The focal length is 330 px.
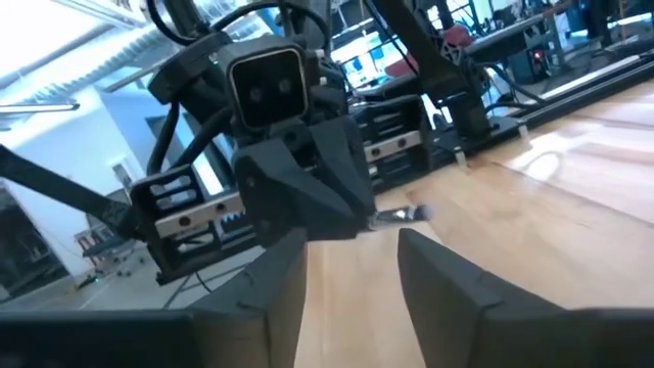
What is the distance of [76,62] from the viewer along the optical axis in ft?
13.19

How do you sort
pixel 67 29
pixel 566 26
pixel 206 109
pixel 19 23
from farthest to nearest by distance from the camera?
pixel 566 26 → pixel 67 29 → pixel 19 23 → pixel 206 109

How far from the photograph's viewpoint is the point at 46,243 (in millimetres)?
4353

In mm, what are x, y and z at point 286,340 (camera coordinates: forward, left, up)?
(74, 8, -35)

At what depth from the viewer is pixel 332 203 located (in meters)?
0.14

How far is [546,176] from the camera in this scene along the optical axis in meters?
0.39

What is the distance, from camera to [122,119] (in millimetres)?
4625

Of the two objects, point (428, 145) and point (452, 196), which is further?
point (452, 196)

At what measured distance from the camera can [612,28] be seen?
3601mm

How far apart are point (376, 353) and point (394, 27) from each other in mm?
427

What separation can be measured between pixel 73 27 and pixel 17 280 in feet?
10.65

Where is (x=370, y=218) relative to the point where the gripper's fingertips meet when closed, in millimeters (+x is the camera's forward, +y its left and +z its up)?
(27, -8, 5)

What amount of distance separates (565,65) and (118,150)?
5673 millimetres

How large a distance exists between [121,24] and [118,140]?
155.5 cm

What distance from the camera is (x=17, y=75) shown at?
12.540 feet

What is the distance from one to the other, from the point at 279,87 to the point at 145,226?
0.365 feet

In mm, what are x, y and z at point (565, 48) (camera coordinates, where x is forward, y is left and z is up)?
(3984, -2936, 1672)

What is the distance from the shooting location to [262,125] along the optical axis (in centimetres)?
21.2

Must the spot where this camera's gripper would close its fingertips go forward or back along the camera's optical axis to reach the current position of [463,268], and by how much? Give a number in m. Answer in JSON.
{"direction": "back", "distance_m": 0.032}

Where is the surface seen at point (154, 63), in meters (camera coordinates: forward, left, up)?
(4.647, 2.387, 1.727)

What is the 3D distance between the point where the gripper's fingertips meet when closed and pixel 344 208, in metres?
0.03

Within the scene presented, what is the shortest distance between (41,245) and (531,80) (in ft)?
21.89

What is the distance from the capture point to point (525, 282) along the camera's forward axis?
0.25 m

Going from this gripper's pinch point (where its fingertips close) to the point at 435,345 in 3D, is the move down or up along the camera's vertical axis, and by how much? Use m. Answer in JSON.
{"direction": "down", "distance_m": 0.020}

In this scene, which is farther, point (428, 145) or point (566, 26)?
point (566, 26)

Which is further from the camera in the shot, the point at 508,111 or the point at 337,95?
the point at 508,111

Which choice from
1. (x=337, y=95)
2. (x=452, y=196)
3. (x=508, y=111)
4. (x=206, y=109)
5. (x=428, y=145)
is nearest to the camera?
(x=428, y=145)
